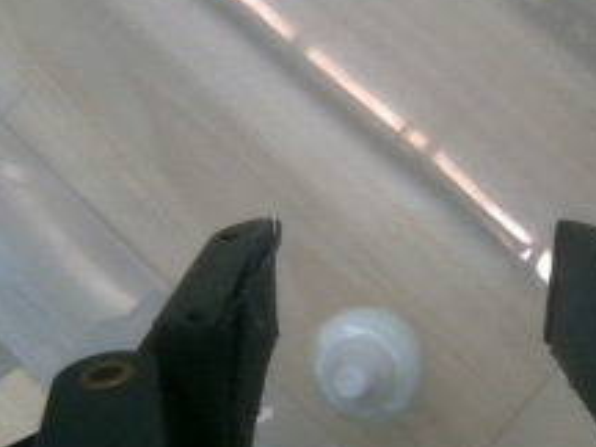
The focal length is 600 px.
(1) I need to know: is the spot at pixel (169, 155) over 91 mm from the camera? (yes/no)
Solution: yes
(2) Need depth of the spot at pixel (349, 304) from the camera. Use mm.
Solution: 209
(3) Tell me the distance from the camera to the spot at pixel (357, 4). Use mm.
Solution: 224
